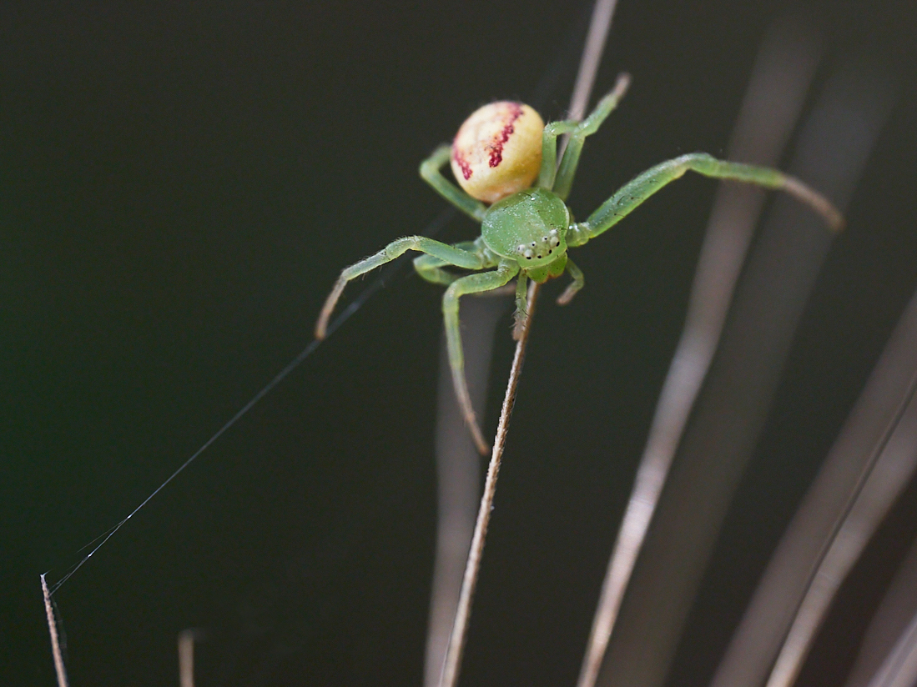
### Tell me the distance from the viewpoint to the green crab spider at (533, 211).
3.7 cm

